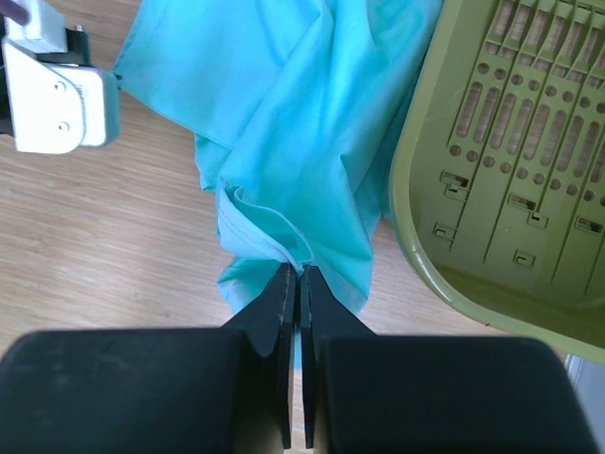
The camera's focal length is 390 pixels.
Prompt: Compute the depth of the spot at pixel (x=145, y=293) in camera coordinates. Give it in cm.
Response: Measured from the camera, the spot at pixel (x=145, y=293) is 38.0 cm away.

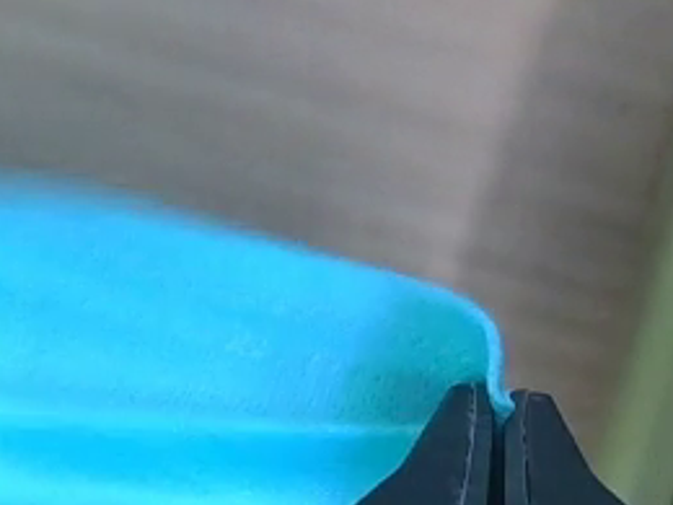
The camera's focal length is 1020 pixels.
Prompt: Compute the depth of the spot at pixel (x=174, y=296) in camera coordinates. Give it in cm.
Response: Measured from the camera, the spot at pixel (x=174, y=296) is 19.1 cm away.

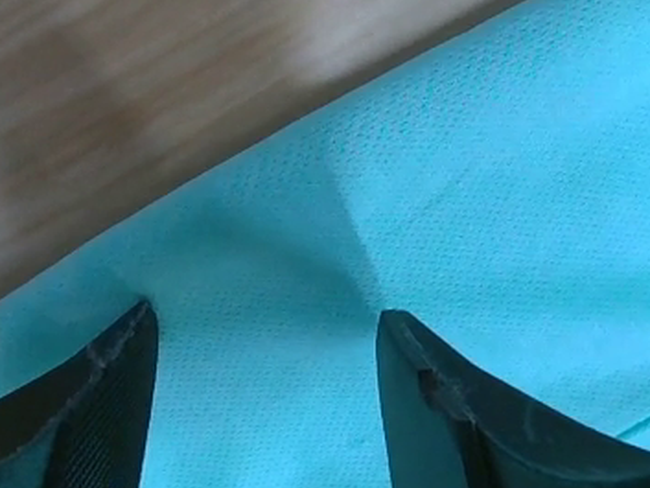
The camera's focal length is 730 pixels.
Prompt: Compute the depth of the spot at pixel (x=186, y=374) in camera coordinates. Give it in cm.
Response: Measured from the camera, the spot at pixel (x=186, y=374) is 15.6 cm away.

